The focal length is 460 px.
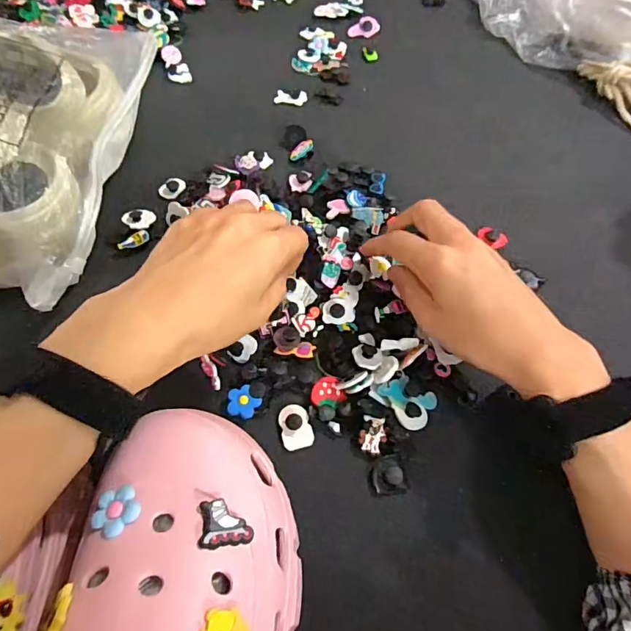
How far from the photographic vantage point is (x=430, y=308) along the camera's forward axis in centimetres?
29.5

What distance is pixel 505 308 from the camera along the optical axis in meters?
0.274

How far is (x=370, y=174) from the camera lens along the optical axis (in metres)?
0.443

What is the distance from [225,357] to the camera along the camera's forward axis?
1.151ft

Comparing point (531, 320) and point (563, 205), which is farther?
point (563, 205)

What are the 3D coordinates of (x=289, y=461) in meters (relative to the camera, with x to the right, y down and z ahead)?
(-0.018, 0.101, 0.317)

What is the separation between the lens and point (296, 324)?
35.6 cm

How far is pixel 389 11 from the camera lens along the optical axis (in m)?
0.584

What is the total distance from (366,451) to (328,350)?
78 mm

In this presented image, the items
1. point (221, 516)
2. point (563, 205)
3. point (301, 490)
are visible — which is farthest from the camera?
point (563, 205)

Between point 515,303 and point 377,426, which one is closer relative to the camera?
point 515,303

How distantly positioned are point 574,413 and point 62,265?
1.234ft

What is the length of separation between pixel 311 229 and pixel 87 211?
0.177 m

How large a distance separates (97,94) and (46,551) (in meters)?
0.349

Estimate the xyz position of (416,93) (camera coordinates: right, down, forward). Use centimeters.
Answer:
(11.4, -24.9, 51.8)

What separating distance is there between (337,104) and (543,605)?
0.475 meters

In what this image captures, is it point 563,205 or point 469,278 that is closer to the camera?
point 469,278

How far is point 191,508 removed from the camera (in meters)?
0.225

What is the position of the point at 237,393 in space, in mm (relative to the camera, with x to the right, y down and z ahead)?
(-56, 56, 329)

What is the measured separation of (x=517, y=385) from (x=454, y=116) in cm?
35.0

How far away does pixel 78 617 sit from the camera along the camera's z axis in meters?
0.186

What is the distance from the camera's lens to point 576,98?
512mm

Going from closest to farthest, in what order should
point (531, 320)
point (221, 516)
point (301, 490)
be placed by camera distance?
1. point (221, 516)
2. point (531, 320)
3. point (301, 490)
